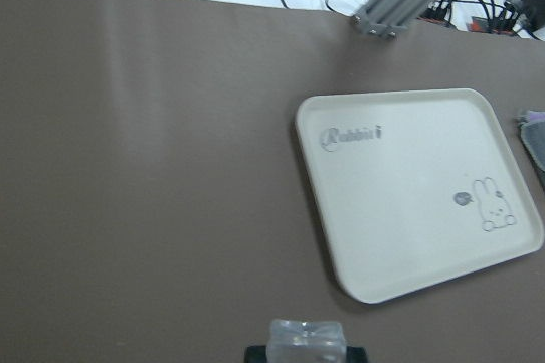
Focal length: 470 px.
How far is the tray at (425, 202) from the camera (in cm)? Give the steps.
True span ≈ 22.0 cm
Edge pixels: (388, 92), (449, 279)
Apparent span = sqrt((449 - 388)^2 + (279 - 92)^2) = 197 px
Depth = focal length * true span / apparent span = 470 * 22.0 / 197 = 52.5 cm
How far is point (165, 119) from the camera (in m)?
0.442
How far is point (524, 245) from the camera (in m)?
0.562
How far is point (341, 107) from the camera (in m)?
0.536
